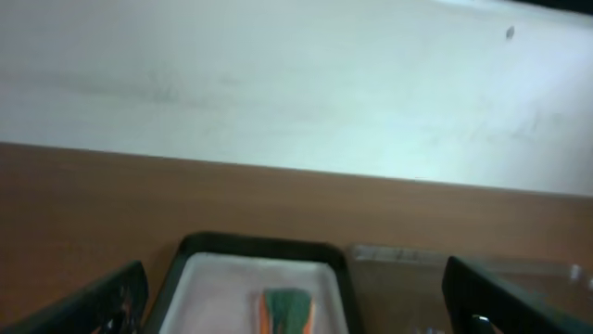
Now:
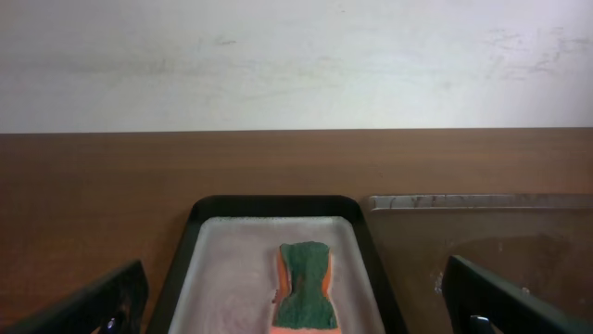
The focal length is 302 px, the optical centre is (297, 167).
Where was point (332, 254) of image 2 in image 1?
[314, 303]
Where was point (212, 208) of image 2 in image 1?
[200, 243]
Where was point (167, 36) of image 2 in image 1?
[175, 68]
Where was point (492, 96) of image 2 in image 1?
[475, 155]
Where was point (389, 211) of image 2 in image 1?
[372, 262]
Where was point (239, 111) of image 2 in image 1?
[235, 145]
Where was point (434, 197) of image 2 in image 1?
[415, 251]
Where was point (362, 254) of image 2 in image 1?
[343, 305]
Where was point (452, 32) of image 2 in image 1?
[442, 95]
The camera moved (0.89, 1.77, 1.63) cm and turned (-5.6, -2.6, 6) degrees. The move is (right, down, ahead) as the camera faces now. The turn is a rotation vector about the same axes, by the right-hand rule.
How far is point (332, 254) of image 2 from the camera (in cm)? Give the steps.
Same point in image 1: (314, 303)
Lens distortion: small
Without the rotation = (314, 303) rotated by (5.6, 2.6, -6) degrees = (339, 266)
Parallax in y = 266 - 254 = 12 px
Pixels from centre = 266 - 167 = 99 px
Depth = (focal length * move down - pixels from centre * move ahead) / parallax = (302 * 1.77 - 99 * 1.63) / 12 = (534.54 - 161.37) / 12 = 373.17 / 12 = 31.1 cm
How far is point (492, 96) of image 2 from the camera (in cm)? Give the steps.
Same point in image 1: (475, 155)
Lens distortion: small
Without the rotation = (475, 155) rotated by (5.6, 2.6, -6) degrees = (492, 104)
Parallax in y = 104 - 96 = 8 px, too small to triangulate
Depth by eye ~ 66.0 cm
